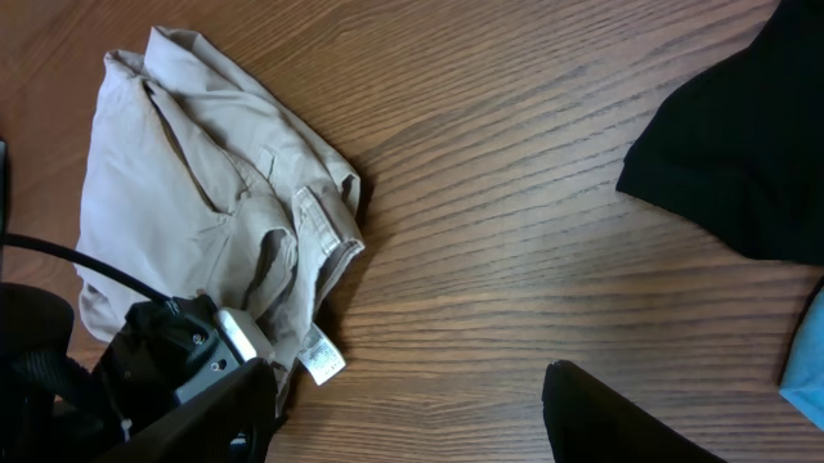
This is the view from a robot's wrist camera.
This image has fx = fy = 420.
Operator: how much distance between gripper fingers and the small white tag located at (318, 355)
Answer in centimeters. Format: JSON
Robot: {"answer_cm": 24.6}
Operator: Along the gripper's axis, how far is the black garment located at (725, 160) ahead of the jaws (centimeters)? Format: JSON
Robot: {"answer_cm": 12.9}
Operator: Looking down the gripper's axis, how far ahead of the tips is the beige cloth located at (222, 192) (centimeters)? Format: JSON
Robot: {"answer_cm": 22.3}
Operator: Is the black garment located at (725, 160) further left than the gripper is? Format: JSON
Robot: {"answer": false}
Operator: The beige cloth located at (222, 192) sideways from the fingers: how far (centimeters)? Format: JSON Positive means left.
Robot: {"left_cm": 14.1}
